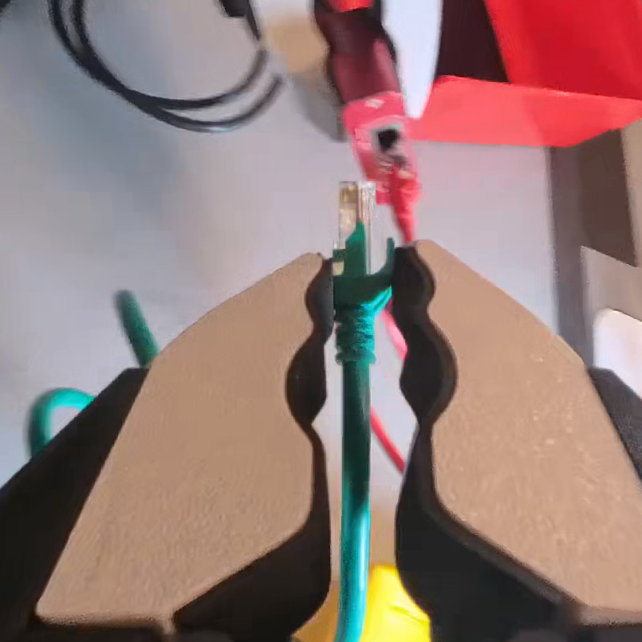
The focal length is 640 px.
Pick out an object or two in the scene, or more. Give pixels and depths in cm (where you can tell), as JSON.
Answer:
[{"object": "black cable coil", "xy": [152, 43]}, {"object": "switch", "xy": [372, 117], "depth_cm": 25.4}, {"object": "red bin", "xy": [541, 1], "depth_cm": 60.1}]

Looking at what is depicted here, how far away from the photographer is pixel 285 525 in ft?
0.24

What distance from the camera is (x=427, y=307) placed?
0.353 feet

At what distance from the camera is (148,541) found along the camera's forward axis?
0.237 feet

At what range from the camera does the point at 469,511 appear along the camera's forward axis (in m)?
0.07

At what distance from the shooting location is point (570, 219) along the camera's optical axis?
0.58m

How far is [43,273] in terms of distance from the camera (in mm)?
331

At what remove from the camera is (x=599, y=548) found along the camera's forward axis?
0.07 metres

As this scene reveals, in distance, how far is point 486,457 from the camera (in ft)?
0.26

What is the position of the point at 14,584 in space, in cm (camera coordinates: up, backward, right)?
(-2.7, -6.9, -3.1)
